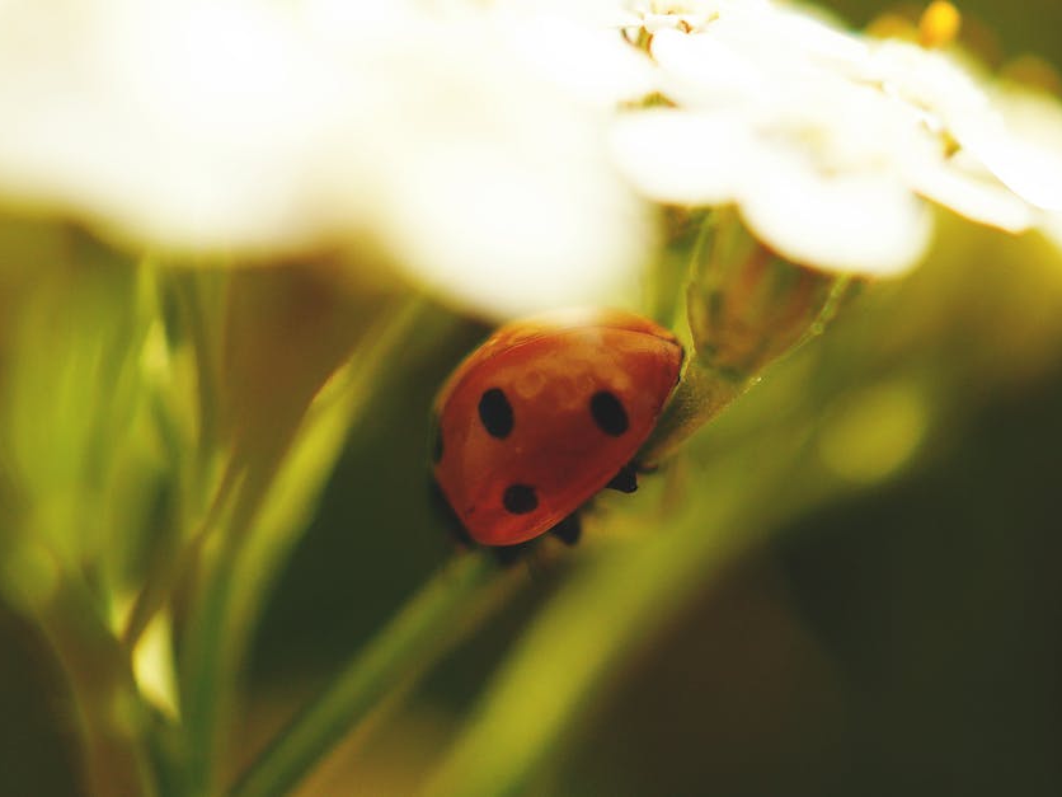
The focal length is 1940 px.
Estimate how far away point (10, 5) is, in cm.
4.4
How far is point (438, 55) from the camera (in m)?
0.04
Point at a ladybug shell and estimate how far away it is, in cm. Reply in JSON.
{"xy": [546, 417], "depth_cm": 4.1}
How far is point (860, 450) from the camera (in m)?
0.06
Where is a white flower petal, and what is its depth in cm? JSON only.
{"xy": [512, 234], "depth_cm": 4.7}
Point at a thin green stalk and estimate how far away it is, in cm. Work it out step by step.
Position in the image: (272, 540)
Opposite edges: (186, 779), (409, 298)
Apparent size = √((409 - 186)² + (779 - 298)²) = 530 px
Real size ≈ 1.1 cm
Distance = focal length · real size / apparent size = 1940 · 1.1 / 530 = 4.0 cm
